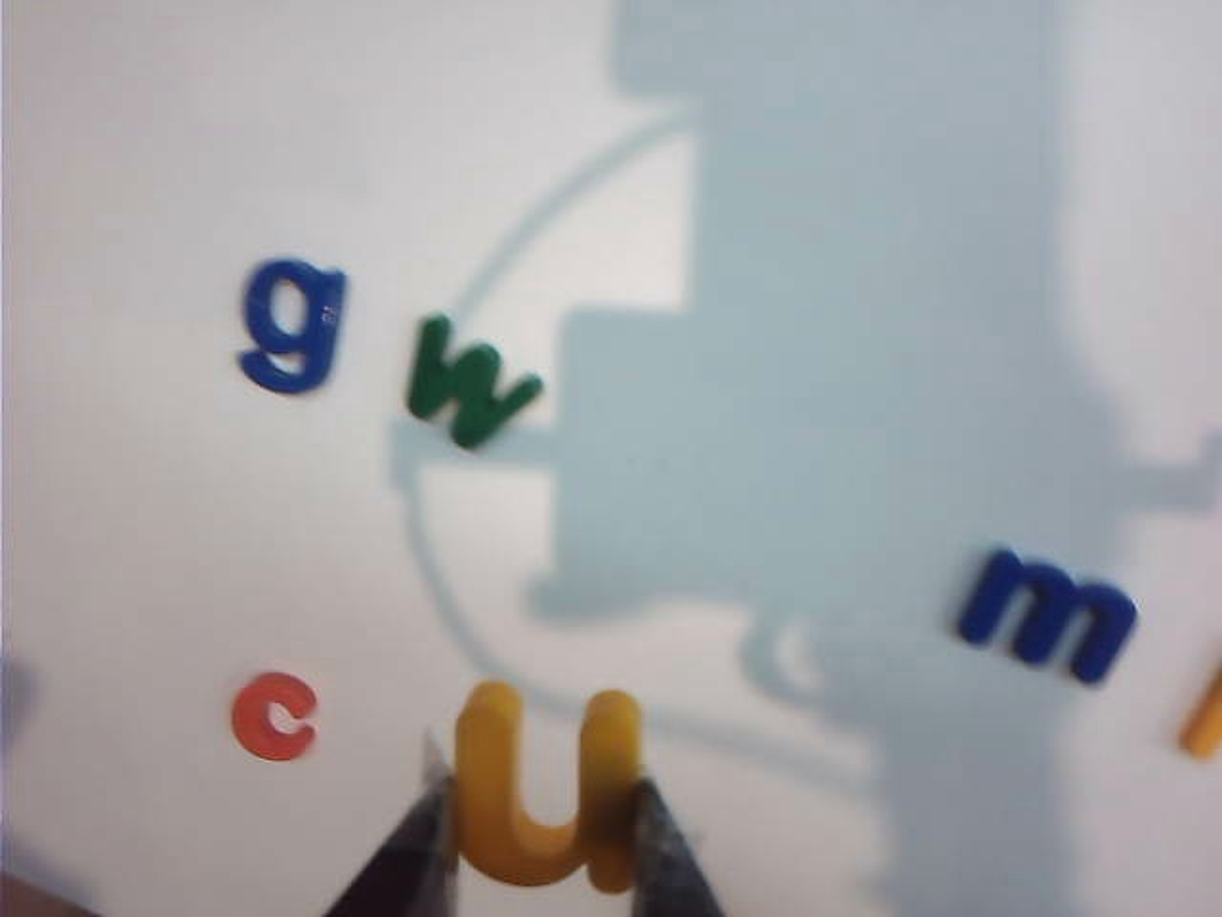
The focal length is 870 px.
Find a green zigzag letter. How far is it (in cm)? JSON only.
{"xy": [464, 381], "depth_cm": 20.2}
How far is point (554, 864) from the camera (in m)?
0.10
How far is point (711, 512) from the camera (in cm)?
20.5
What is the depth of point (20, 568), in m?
0.24
